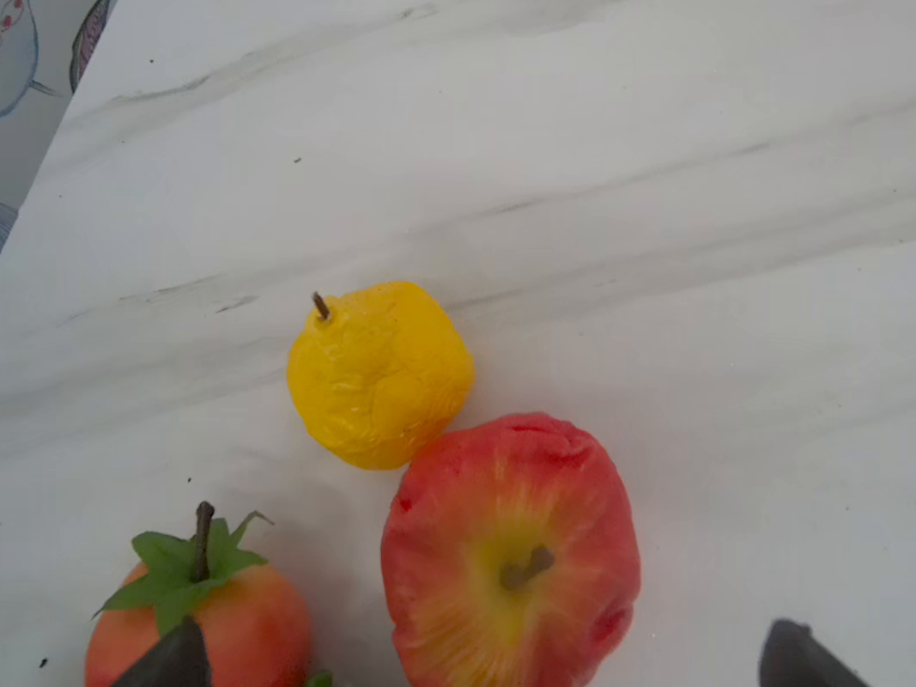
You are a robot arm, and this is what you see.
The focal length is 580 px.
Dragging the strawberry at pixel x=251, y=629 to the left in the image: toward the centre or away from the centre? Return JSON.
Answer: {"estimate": "away from the centre"}
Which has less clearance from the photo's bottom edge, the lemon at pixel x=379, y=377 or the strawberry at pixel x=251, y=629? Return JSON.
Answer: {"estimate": "the strawberry"}
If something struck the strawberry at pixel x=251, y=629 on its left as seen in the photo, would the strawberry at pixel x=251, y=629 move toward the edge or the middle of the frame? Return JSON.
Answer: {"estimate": "the middle"}
